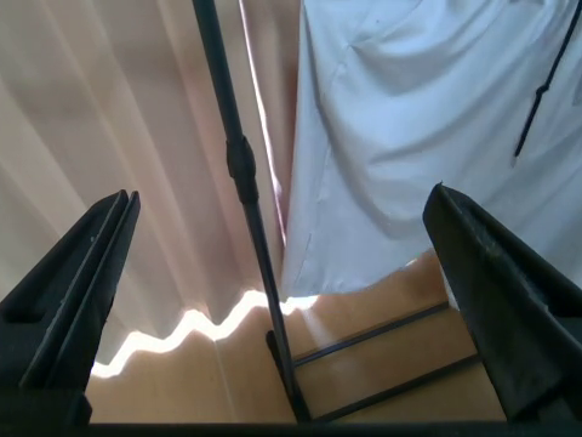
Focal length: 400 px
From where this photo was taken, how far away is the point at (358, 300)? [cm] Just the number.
117.9
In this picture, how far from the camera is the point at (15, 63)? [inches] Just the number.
21.5
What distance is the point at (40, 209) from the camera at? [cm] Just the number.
75.0
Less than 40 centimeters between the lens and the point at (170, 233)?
no
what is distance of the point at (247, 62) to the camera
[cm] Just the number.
65.8
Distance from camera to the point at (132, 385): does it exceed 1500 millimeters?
no
